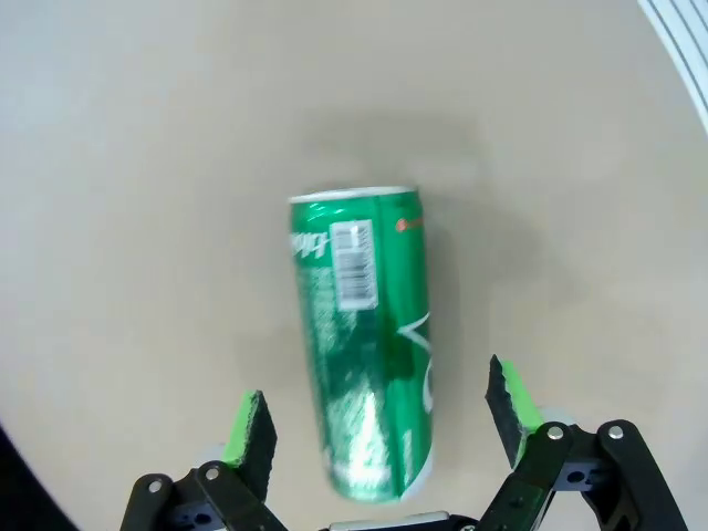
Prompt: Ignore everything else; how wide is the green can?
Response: Close to 0.047 meters.

